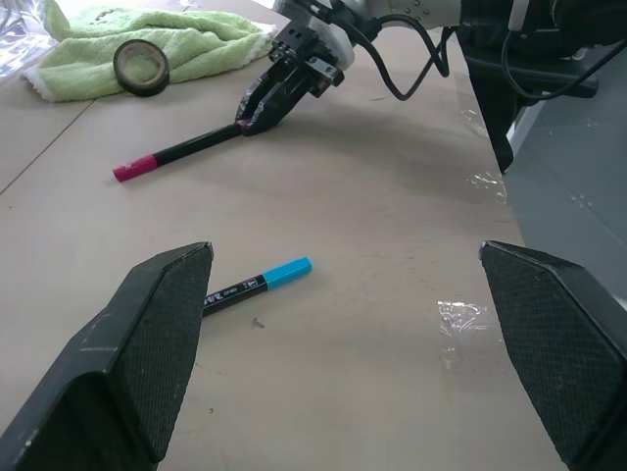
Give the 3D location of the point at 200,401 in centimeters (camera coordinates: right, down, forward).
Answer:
(-5.3, 7.7, 18.2)

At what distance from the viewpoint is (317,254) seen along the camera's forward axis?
0.25 m

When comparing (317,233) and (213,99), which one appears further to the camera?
(213,99)

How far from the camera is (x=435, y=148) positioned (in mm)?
352

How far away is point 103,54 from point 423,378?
1.339 ft

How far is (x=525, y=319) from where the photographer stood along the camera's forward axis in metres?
0.08

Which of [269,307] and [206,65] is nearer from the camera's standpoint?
[269,307]

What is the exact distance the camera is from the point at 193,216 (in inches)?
10.58

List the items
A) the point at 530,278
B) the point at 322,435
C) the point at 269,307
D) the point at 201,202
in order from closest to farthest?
1. the point at 530,278
2. the point at 322,435
3. the point at 269,307
4. the point at 201,202

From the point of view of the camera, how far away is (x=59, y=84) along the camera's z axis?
35.2 centimetres

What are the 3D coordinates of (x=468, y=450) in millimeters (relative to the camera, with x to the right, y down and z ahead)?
(71, 97, 175)

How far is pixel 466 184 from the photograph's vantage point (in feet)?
1.05

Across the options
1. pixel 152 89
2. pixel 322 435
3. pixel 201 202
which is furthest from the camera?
pixel 152 89

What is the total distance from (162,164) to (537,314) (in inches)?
11.41

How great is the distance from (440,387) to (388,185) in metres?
0.16

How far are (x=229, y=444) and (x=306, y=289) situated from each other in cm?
9.3

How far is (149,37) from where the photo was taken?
0.38 meters

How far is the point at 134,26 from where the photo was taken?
1.316 feet

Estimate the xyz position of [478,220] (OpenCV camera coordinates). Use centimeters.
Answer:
(12.5, -1.4, 29.0)

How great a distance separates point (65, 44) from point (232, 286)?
333 millimetres

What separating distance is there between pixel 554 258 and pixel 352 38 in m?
0.31

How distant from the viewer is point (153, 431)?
6.6cm

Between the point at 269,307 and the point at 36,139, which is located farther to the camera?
the point at 36,139
